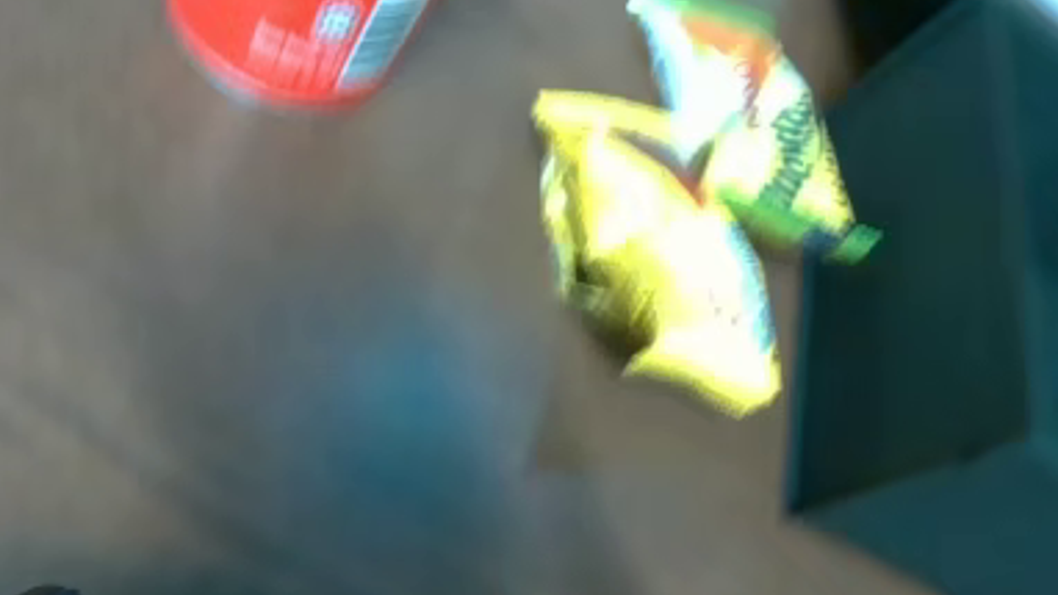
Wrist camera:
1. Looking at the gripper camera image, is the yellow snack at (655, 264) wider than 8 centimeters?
Nope
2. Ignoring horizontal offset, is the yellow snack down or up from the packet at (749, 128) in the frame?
Down
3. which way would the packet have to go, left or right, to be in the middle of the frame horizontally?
Left
